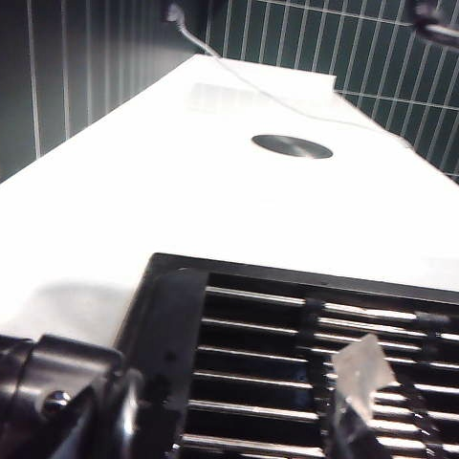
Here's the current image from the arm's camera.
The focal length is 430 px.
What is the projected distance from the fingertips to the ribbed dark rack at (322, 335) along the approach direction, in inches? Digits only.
9.0
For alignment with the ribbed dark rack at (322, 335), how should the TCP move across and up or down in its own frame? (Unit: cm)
right by 6.9, down by 18.9
